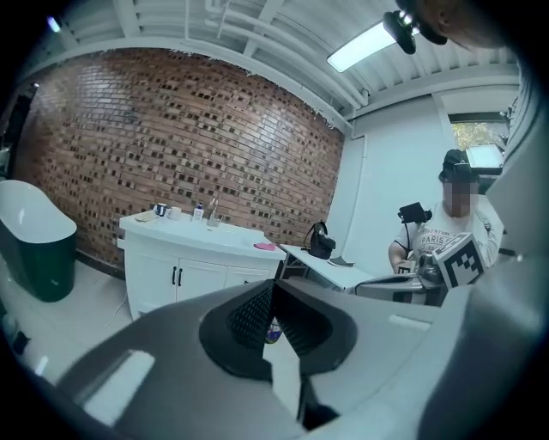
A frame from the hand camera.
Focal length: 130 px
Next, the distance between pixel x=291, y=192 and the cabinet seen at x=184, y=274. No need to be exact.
120 cm
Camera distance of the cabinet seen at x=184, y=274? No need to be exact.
64 cm
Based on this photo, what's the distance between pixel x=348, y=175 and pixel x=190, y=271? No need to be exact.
191 cm
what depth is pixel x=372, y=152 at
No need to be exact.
124 cm
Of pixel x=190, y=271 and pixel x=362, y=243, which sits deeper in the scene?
Pixel x=362, y=243
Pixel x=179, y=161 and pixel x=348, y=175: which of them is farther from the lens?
Pixel x=348, y=175
